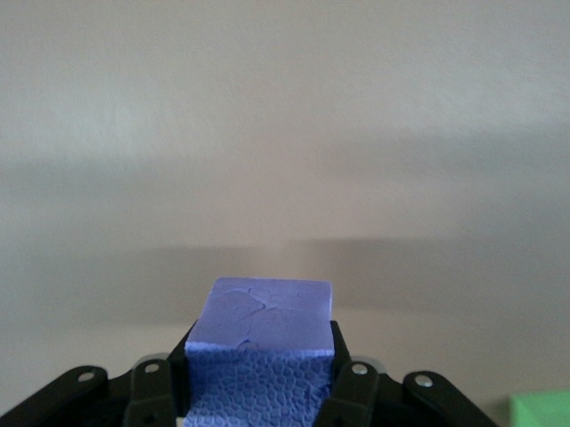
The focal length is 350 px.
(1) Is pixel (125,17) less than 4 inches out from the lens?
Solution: no
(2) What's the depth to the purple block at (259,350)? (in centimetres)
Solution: 11.8
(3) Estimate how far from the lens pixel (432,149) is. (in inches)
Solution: 10.2
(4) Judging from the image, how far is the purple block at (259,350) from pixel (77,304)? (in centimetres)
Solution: 24.5
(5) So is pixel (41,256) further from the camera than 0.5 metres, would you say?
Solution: no
